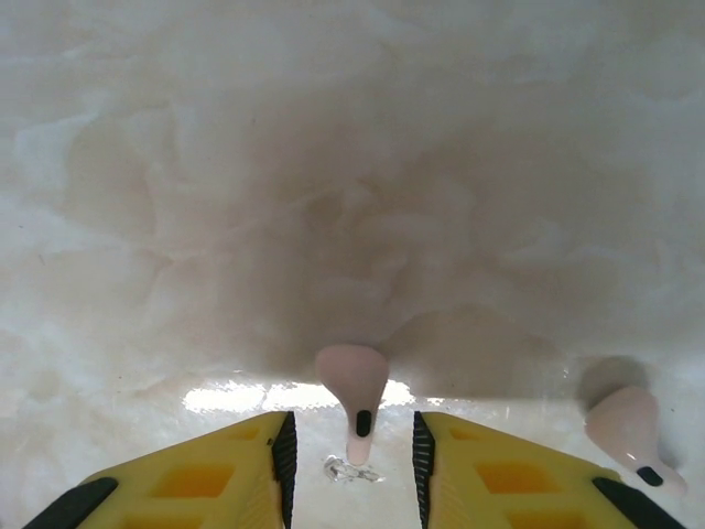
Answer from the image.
From the lens, the surface at <29, 474> is about 4.8 inches away.
From the lens, the surface at <600, 360> is about 3.8 inches away.
From the lens, the surface at <296, 476> is about 4.5 inches away.
From the lens, the surface at <609, 96> is about 3.2 inches away.
From the lens, the surface at <317, 143> is about 3.5 inches away.
From the lens, the surface at <246, 477> is about 2.5 inches away.
